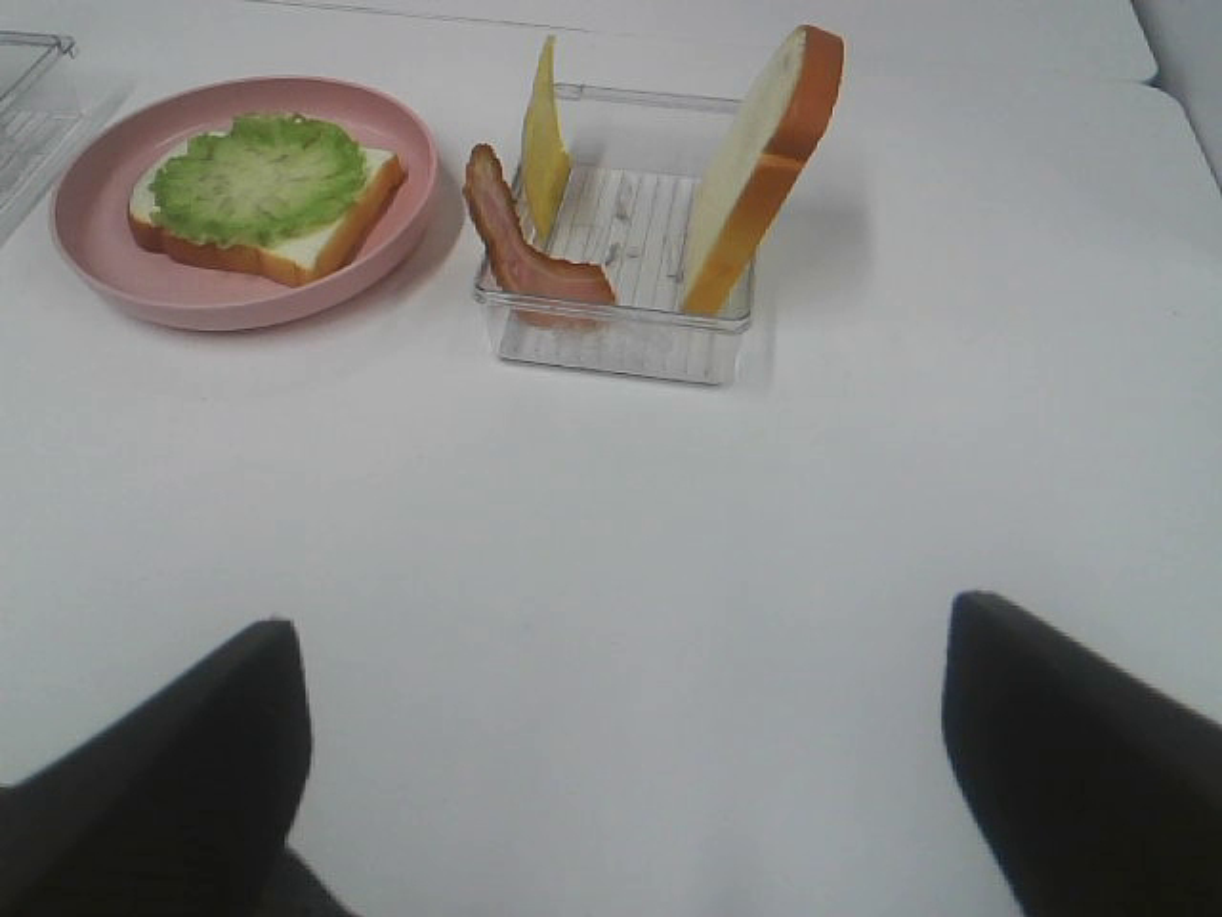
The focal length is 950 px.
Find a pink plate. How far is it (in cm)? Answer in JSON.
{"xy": [155, 287], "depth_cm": 50.5}
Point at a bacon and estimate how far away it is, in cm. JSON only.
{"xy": [524, 268], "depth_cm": 46.6}
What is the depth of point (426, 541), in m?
0.413
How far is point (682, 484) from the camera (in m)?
0.434
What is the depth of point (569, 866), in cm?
32.9
